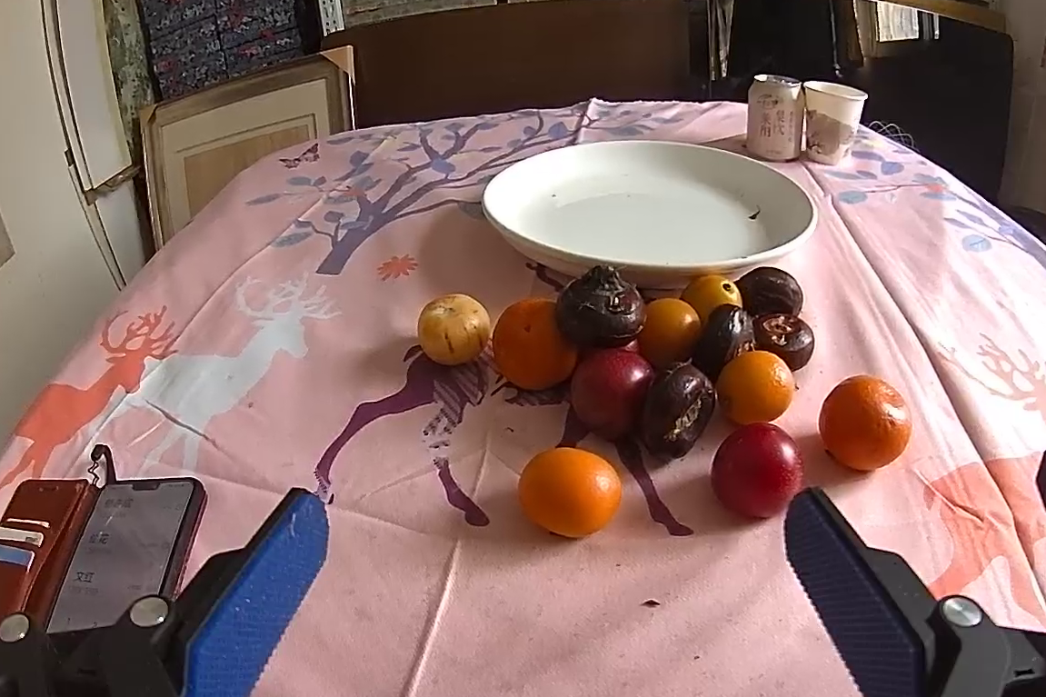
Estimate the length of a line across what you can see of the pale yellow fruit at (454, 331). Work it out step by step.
Real span ≈ 4.1 cm
Edges: (454, 293), (454, 365)
Apparent span = 365 − 293 = 72 px
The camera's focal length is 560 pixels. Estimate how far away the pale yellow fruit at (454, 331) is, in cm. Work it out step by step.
Depth = focal length × real span / apparent span = 560 × 4.1 / 72 = 31.9 cm
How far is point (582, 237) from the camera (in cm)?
41.7
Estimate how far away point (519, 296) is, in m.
0.363
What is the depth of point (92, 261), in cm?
106.3
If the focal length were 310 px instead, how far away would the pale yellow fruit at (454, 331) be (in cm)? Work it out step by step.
Depth = focal length × real span / apparent span = 310 × 4.1 / 72 = 17.7 cm
